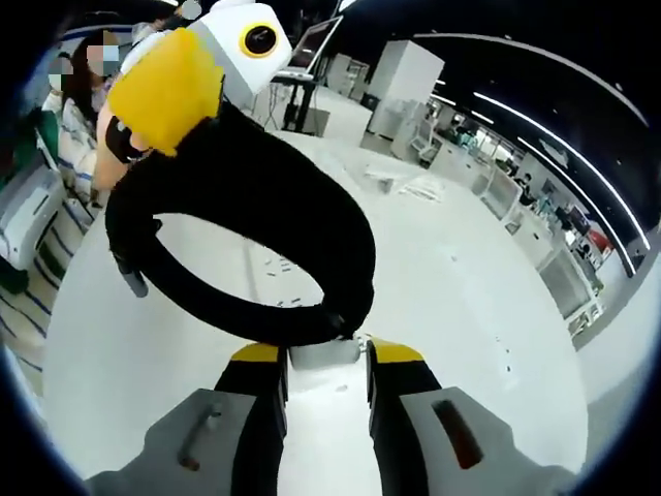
[INFO] the spot at pixel (416,162) camera depth: 308 cm.
[INFO] the spot at pixel (338,88) depth (from camera): 445 cm.
[INFO] the spot at pixel (412,181) or the spot at pixel (399,152) farther away: The spot at pixel (399,152).
[INFO] sensor-to-spot at pixel (482,109) distance: 323 cm.
[INFO] sensor-to-spot at pixel (377,366) distance: 8 cm.
[INFO] the spot at pixel (467,125) depth: 361 cm.
